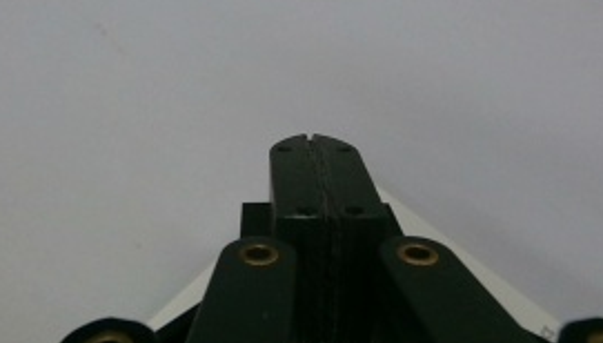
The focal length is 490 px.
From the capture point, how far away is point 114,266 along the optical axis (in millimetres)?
159

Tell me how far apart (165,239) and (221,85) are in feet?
0.240

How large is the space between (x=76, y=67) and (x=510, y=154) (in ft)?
0.610

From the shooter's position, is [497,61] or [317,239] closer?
[317,239]

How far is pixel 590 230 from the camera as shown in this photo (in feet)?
0.581

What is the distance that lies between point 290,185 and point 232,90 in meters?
0.125

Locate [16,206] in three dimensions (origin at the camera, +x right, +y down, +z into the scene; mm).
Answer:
(-103, 13, 169)

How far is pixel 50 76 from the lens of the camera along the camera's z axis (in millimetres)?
203

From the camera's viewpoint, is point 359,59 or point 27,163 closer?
point 27,163

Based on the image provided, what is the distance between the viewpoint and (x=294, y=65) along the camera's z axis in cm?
21.4

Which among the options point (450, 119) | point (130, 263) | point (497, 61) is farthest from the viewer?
point (497, 61)

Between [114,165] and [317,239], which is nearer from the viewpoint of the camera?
[317,239]

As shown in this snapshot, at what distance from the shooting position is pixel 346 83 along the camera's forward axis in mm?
209

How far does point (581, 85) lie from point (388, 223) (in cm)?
17.9

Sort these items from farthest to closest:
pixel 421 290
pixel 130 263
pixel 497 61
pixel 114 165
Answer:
pixel 497 61 → pixel 114 165 → pixel 130 263 → pixel 421 290

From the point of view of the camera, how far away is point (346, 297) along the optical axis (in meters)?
0.081

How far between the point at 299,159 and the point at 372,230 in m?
0.025

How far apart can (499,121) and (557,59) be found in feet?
0.167

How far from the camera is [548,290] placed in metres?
0.165

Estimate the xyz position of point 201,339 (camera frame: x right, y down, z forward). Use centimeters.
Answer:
(-1.1, 1.9, 5.4)

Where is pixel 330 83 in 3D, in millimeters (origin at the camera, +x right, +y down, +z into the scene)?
(12, -38, 209)

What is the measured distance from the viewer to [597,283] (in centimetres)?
16.7

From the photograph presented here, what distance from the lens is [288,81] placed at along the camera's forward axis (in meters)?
0.209
